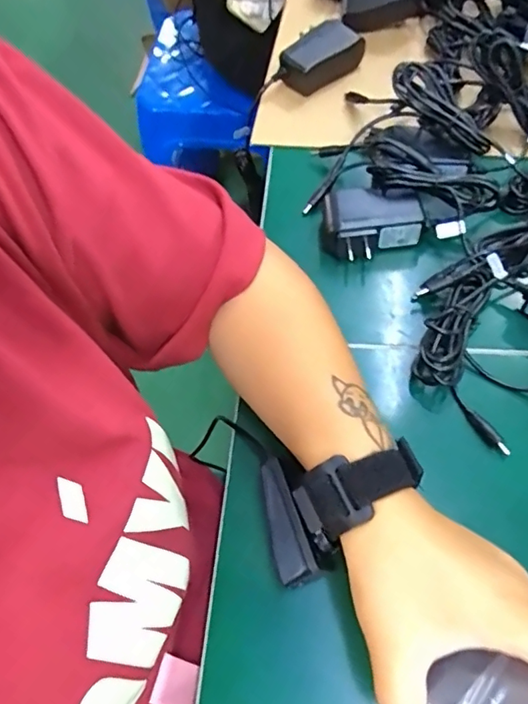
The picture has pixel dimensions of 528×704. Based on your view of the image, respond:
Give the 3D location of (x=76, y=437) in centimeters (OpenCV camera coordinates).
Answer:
(-8.2, 3.8, 22.6)

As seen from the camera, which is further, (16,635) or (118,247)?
(118,247)

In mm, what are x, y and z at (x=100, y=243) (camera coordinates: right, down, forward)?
(-75, -49, 242)

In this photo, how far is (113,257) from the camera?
249 millimetres

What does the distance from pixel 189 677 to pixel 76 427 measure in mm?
218

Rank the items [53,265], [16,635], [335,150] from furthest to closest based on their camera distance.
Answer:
[335,150] → [53,265] → [16,635]

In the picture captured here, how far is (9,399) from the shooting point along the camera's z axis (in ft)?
0.660

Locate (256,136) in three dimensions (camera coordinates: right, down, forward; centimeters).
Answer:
(-0.7, -19.3, 47.6)

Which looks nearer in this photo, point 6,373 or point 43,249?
point 6,373

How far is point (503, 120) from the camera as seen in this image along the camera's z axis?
44.2cm

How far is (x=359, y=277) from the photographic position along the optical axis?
0.399 metres

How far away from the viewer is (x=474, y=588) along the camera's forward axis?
0.705 feet

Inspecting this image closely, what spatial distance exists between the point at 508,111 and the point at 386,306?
0.660 ft

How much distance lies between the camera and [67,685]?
0.681ft

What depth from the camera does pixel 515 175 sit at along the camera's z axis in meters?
0.393

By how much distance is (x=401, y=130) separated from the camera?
417 millimetres

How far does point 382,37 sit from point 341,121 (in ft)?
0.373

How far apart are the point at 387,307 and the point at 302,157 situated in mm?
159

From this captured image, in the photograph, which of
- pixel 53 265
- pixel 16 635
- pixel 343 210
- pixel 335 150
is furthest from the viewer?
pixel 335 150

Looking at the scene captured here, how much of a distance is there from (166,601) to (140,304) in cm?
15.7

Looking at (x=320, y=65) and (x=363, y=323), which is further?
(x=320, y=65)

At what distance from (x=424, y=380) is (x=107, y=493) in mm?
205

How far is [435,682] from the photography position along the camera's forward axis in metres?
0.217
